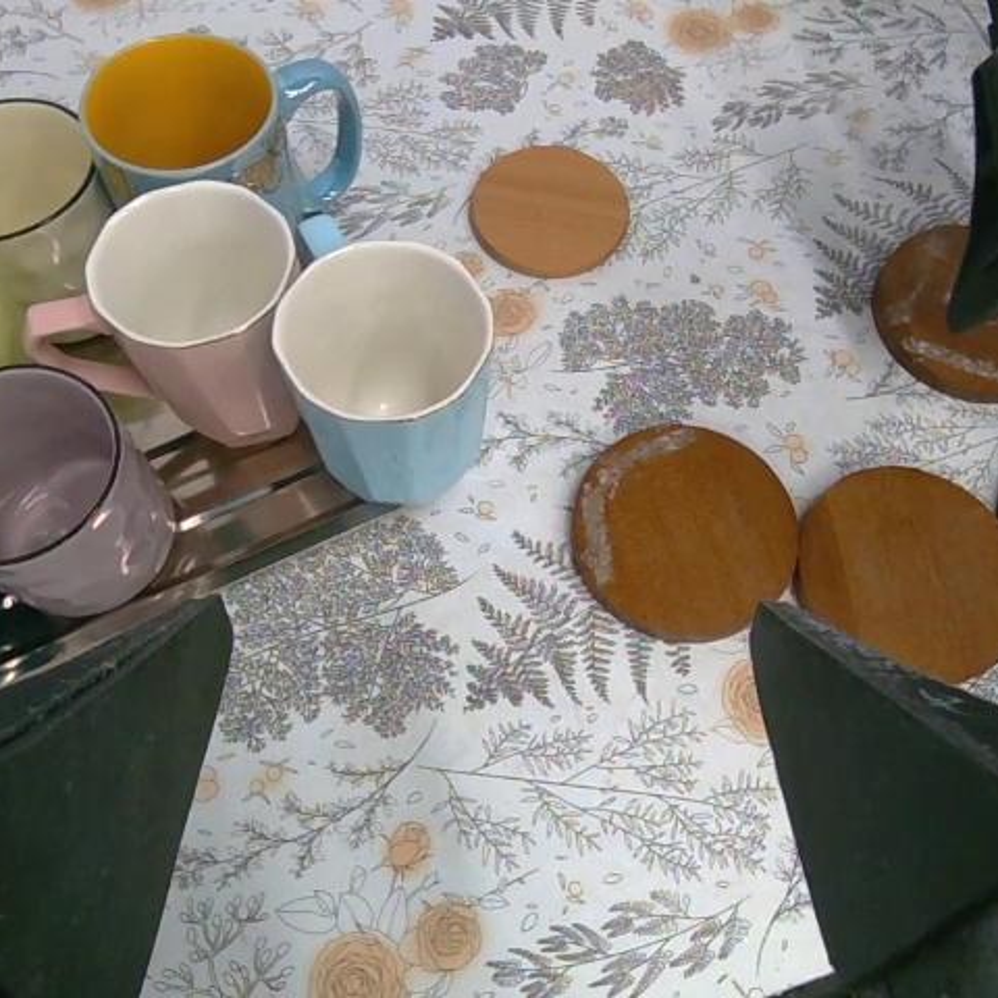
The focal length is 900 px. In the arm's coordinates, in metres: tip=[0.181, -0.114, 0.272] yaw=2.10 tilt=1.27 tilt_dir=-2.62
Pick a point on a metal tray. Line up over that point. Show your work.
Metal tray: pixel (260, 500)
Where the gripper would land: (483, 787)
Error right in the image ≈ -0.110 m
Error up in the image ≈ 0.135 m
Image right, in the arm's axes = (cos(yaw), sin(yaw)) = (cos(2.10), sin(2.10)) = (-0.505, 0.863)
Image up, in the arm's axes = (-sin(yaw), cos(yaw)) = (-0.863, -0.505)
Move = error right · image right + error up · image up = -0.110 · (-0.505, 0.863) + 0.135 · (-0.863, -0.505) = (-0.061, -0.163) m
Target = tip + move = (0.181, -0.114) + (-0.061, -0.163) = (0.120, -0.277) m
Distance to move = √((-0.061)² + (-0.163)²) = 0.174 m
Lined up to begin with (within 0.02 m)? 0.174 ≥ 0.02, so no
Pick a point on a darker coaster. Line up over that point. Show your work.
Darker coaster: pixel (994, 362)
Where the gripper would land: (483, 787)
Error right in the image ≈ 0.268 m
Error up in the image ≈ 0.213 m
Image right, in the arm's axes = (cos(yaw), sin(yaw)) = (cos(2.10), sin(2.10)) = (-0.505, 0.863)
Image up, in the arm's axes = (-sin(yaw), cos(yaw)) = (-0.863, -0.505)
Move = error right · image right + error up · image up = 0.268 · (-0.505, 0.863) + 0.213 · (-0.863, -0.505) = (-0.319, 0.124) m
Target = tip + move = (0.181, -0.114) + (-0.319, 0.124) = (-0.138, 0.010) m
Distance to move = √((-0.319)² + 0.124²) = 0.342 m
Lined up to begin with (within 0.02 m)? 0.342 ≥ 0.02, so no
